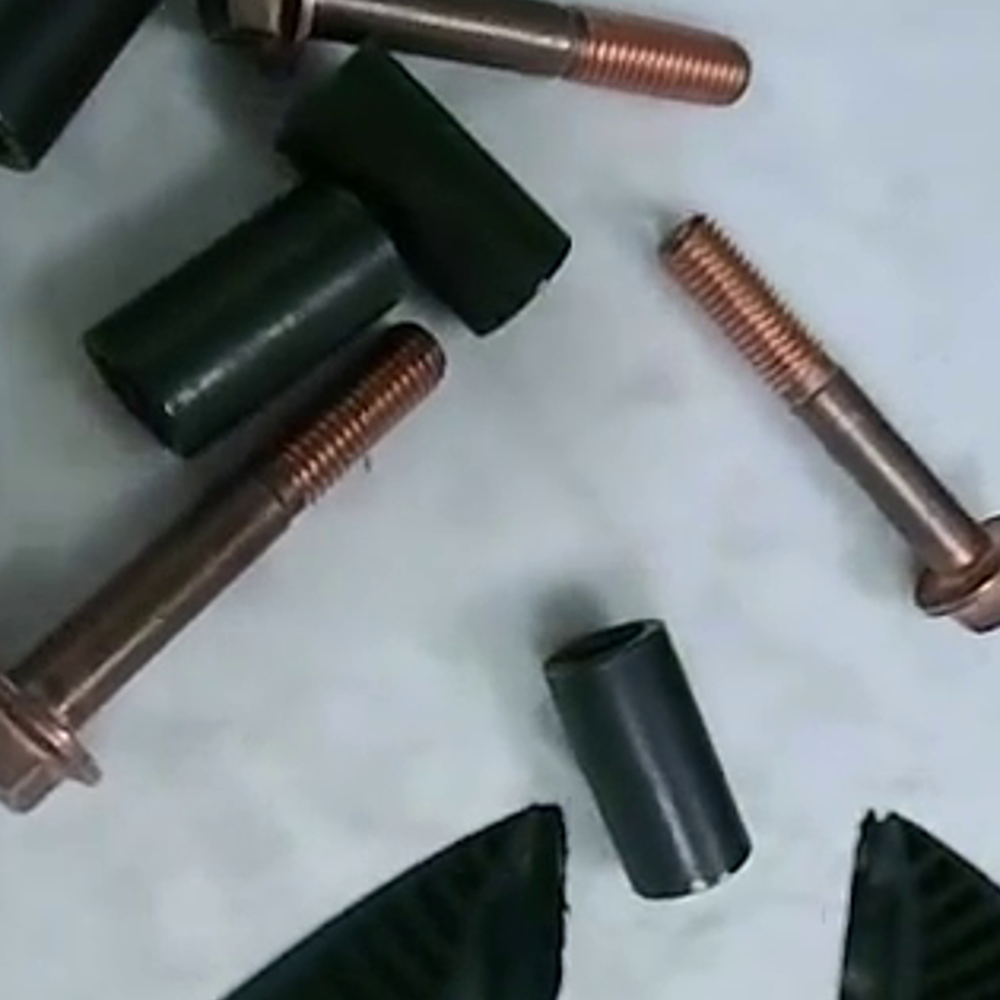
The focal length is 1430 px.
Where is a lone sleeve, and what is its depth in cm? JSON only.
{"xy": [646, 757], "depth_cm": 18.4}
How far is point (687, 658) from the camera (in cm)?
19.9
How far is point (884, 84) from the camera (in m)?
0.202
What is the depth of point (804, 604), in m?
0.205
